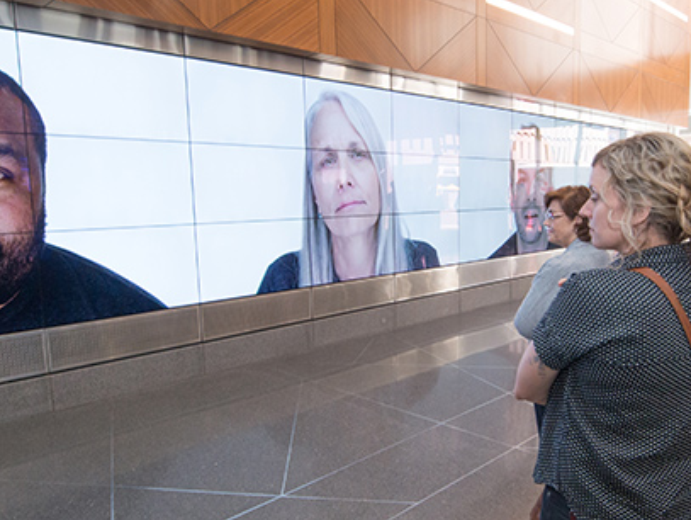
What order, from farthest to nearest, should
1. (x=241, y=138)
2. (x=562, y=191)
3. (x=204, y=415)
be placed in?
(x=241, y=138)
(x=204, y=415)
(x=562, y=191)

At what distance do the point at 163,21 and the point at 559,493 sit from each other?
4.71 meters

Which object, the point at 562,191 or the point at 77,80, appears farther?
the point at 77,80

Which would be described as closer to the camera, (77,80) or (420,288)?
(77,80)

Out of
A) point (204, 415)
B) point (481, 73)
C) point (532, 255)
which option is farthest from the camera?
point (532, 255)

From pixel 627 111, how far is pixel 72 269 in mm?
11463

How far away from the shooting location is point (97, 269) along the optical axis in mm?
4497

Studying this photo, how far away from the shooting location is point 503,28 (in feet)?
27.6

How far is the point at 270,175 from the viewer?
5916mm

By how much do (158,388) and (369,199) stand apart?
3.54 m

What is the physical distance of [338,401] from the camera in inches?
179

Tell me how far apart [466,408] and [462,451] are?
823mm

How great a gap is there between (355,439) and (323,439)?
228 mm

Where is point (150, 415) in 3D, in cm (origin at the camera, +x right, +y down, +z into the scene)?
(-162, 128, 419)

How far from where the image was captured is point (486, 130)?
8.93 m

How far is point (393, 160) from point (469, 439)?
4.28m

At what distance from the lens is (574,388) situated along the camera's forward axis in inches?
51.2

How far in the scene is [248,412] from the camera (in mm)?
4296

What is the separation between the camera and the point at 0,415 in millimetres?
3904

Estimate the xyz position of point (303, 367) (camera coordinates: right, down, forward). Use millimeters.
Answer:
(-472, 1123, 5513)

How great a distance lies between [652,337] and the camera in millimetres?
1210

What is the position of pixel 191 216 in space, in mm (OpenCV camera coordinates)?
(-1560, -422, 5203)

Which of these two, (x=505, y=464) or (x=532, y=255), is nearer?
(x=505, y=464)
